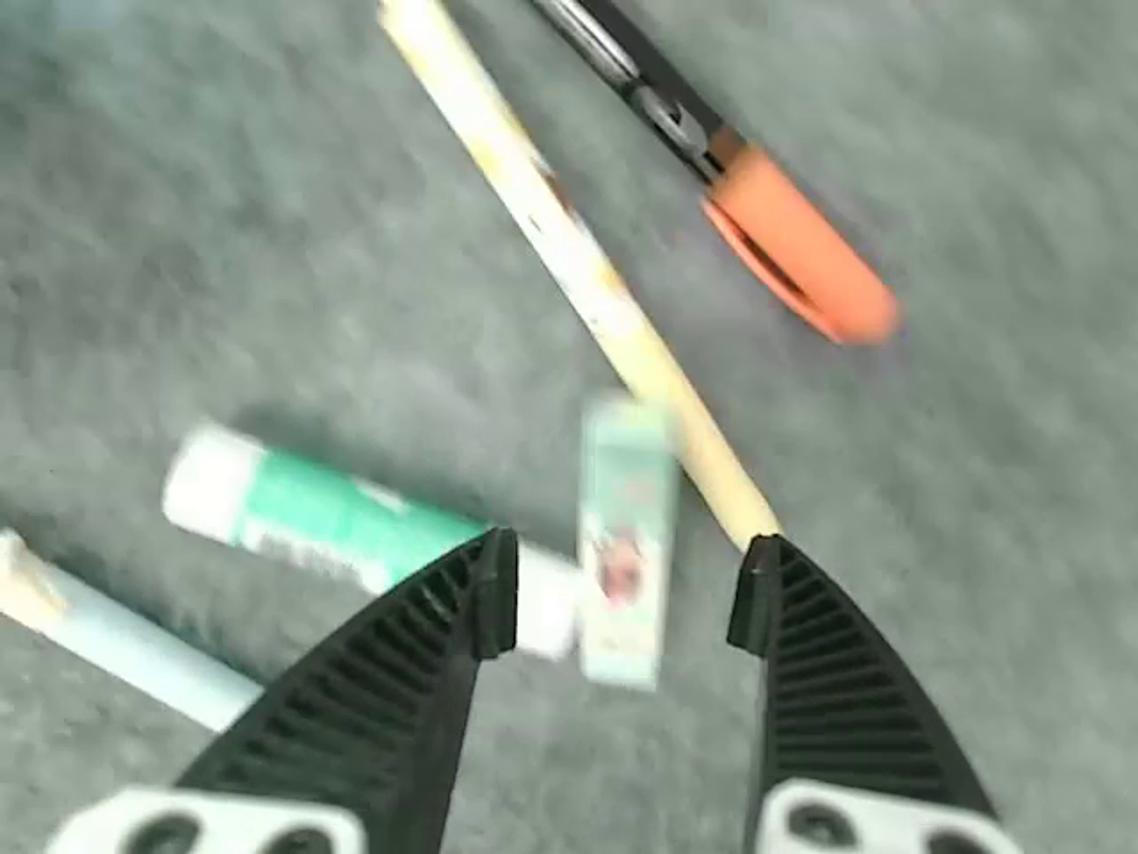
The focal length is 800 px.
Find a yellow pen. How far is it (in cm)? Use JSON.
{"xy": [569, 267], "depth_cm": 15.2}
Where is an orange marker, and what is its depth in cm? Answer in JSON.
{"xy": [765, 212], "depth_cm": 15.1}
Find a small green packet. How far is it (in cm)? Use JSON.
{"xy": [626, 536], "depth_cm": 15.7}
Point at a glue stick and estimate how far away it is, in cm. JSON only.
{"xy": [340, 518], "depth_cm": 15.7}
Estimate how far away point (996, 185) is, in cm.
16.3
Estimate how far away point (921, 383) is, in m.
0.174
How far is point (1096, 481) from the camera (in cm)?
18.4
